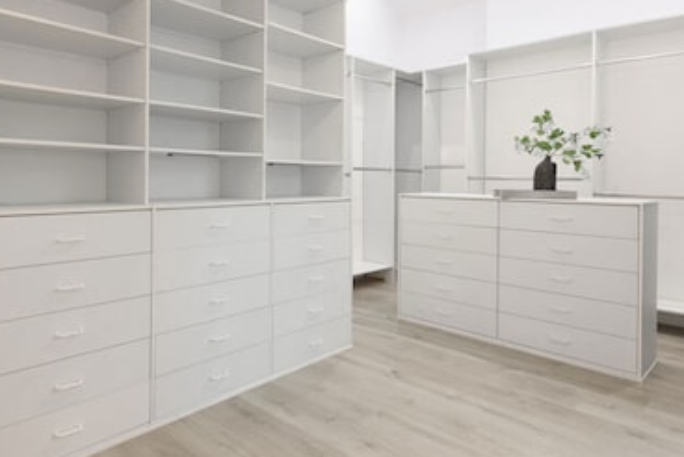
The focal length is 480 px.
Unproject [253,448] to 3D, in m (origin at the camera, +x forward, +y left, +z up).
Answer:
(1.99, 0.38, -0.89)

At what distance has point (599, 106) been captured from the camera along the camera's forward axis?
414 centimetres

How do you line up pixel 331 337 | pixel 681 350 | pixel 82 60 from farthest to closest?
pixel 681 350
pixel 331 337
pixel 82 60

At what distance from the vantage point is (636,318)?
2957mm

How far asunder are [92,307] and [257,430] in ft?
2.96

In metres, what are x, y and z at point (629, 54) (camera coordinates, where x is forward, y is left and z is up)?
(4.07, -2.14, 1.37)

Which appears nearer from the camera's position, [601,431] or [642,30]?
[601,431]

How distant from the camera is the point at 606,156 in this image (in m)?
4.19

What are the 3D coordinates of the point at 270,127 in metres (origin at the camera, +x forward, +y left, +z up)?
(3.12, 0.50, 0.69)

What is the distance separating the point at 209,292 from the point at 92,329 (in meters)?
0.60

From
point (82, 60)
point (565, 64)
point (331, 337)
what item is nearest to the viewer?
point (82, 60)

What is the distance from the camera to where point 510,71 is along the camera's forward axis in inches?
181

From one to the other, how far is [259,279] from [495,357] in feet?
5.19

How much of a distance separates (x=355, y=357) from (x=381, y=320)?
822 mm

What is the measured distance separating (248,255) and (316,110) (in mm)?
1262

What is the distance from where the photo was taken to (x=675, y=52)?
12.6 feet

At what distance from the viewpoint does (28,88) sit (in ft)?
5.08

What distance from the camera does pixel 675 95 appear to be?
12.9ft

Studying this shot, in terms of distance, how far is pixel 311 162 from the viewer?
3.01 metres

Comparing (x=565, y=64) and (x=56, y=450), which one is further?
(x=565, y=64)

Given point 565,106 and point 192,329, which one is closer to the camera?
point 192,329

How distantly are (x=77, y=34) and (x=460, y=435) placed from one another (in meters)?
2.33

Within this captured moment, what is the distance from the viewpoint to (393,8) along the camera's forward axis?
5.24 metres
